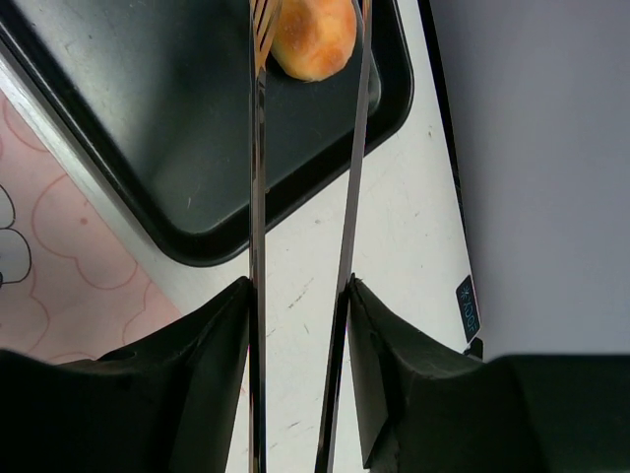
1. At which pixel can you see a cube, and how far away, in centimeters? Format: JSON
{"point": null, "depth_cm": null}
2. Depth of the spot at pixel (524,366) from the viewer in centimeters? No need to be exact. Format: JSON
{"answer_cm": 3}
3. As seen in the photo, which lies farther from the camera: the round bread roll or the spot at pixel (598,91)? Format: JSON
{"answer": "spot at pixel (598,91)"}
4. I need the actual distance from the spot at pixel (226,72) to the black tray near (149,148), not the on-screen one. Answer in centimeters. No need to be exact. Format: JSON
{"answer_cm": 7}
